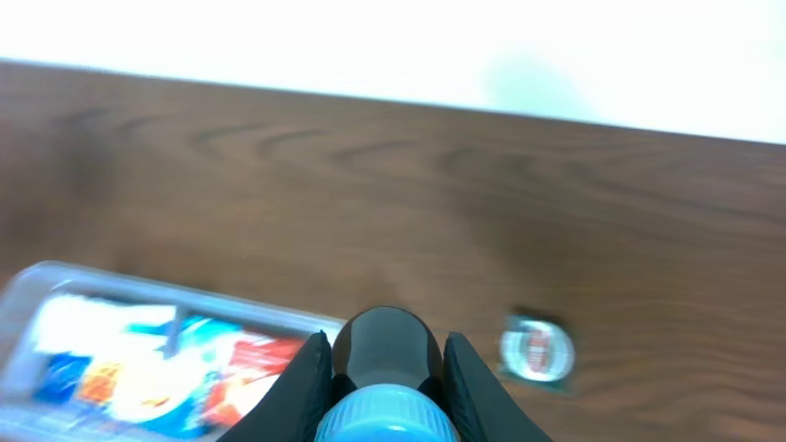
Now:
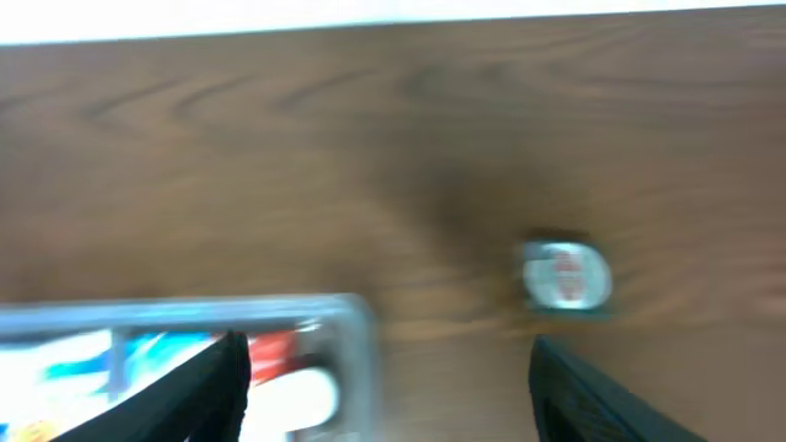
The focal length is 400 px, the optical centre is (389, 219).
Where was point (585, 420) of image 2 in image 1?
on the gripper
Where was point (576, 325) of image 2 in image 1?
[539, 396]
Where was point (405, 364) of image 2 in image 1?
hidden
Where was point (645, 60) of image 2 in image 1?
[659, 177]
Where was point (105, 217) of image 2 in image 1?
[188, 220]
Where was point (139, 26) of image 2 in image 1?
[247, 79]
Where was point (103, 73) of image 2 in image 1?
[213, 108]
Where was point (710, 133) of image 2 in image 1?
[705, 253]
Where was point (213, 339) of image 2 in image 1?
[244, 333]
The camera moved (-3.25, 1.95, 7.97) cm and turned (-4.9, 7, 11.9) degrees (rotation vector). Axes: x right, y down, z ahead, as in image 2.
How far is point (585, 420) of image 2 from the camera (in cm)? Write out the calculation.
In image 1: it moves with the camera, so can't triangulate
Depth ≈ 6.9 cm
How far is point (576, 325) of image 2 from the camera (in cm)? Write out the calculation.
In image 1: (539, 396)
Lens distortion: small
Corrected for the turn = (539, 396) rotated by (4.9, -7, -11.9) degrees = (509, 323)
Disparity in x = 509 − 576 = -67 px
Pixels from centre = 509 − 389 = 120 px
Depth = (focal length × move right − pixels from centre × move ahead) / disparity = (400 × (-3.25) − 120 × 7.97) / (-67) = (-1300 − 956.4) / (-67) = -2256.4 / (-67) = 33.7 cm
